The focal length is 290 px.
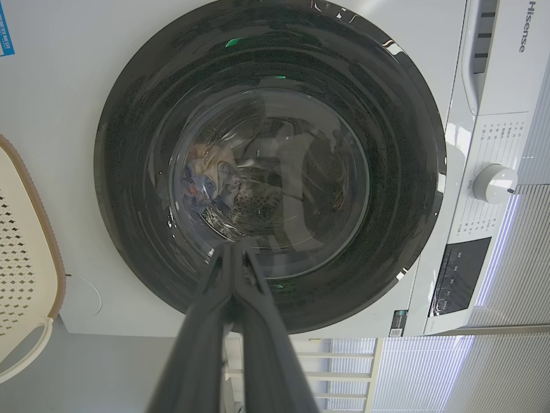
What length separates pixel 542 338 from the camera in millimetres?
1554

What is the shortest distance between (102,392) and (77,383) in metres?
0.12

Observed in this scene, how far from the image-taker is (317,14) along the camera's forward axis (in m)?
0.28

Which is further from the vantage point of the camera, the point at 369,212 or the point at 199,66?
the point at 369,212

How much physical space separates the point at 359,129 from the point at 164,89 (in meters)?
0.24

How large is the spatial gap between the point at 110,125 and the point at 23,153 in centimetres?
17.6

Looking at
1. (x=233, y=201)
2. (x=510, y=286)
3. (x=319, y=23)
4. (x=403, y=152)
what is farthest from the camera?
(x=510, y=286)

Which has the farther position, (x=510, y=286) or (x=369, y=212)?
(x=510, y=286)

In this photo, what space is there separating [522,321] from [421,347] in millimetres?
499

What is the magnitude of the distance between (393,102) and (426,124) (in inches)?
1.66

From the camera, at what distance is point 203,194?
477 millimetres

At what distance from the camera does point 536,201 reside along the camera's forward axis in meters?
1.27

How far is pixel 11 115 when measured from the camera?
347mm

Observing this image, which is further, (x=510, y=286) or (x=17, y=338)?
(x=510, y=286)

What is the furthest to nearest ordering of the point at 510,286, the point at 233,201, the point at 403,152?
the point at 510,286
the point at 233,201
the point at 403,152

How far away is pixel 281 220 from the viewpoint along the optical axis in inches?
17.95

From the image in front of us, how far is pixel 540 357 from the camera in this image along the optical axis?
5.241 ft

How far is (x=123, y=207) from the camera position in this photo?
0.36 metres

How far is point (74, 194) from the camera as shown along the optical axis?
398mm

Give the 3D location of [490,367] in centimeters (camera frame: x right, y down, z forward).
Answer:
(114.2, 85.9, 162.0)

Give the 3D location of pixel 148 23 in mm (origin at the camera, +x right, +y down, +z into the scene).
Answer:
(-145, -213, 305)

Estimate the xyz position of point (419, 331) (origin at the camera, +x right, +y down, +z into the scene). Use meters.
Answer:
(0.243, 0.211, 0.511)

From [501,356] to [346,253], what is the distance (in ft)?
5.73
